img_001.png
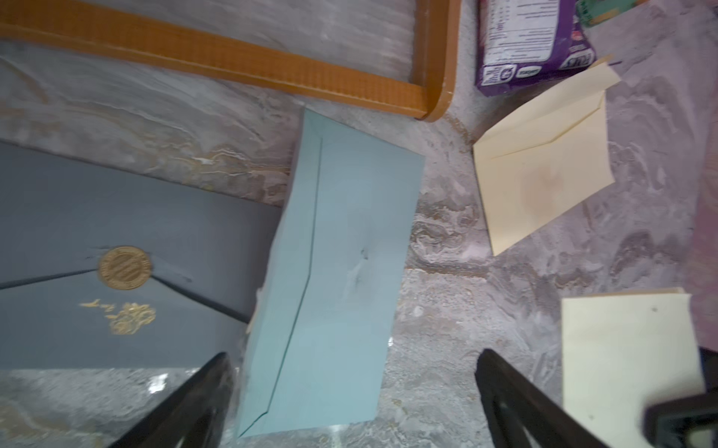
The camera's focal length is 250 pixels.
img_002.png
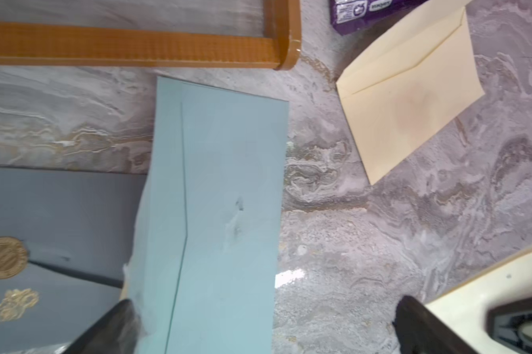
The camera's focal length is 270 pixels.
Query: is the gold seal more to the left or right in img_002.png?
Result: left
